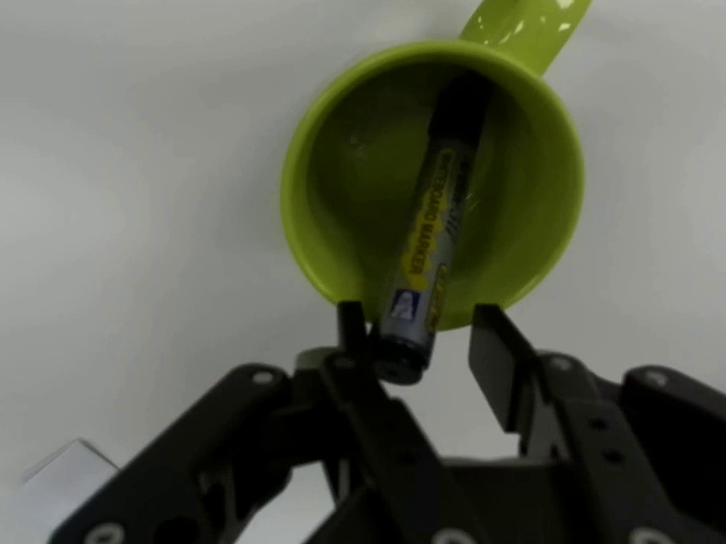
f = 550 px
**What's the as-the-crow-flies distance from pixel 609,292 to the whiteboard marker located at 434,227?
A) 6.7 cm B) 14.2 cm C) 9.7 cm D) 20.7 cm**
B

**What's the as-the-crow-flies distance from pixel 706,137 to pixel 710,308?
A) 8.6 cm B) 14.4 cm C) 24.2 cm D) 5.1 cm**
A

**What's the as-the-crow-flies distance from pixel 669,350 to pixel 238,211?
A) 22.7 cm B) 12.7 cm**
A

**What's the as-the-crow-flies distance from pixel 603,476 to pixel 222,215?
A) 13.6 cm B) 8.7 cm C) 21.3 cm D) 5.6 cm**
C

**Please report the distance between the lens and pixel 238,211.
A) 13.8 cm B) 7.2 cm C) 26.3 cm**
C

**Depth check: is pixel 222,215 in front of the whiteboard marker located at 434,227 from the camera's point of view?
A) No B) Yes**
A

